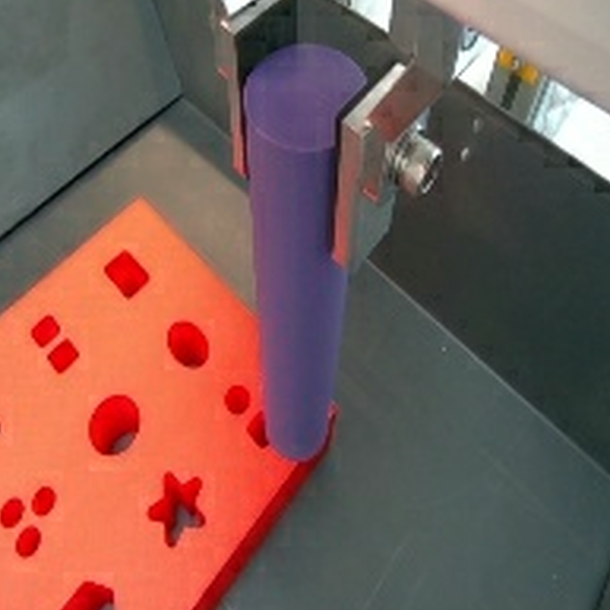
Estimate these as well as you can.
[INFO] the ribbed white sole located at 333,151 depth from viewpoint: not in this picture
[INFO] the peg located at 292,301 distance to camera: 15 centimeters
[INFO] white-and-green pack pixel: no white-and-green pack visible
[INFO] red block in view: yes
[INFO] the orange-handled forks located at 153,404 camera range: can't see any orange-handled forks
